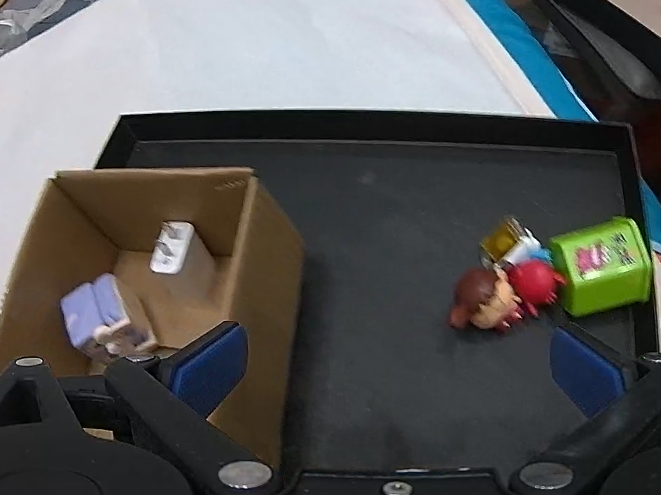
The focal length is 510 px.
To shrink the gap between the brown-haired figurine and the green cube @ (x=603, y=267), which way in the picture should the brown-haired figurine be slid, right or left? Right
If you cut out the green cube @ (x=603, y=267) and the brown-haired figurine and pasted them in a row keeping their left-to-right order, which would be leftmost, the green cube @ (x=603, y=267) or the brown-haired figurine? The brown-haired figurine
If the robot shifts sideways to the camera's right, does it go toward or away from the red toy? Toward
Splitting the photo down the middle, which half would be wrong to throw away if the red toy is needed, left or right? Right
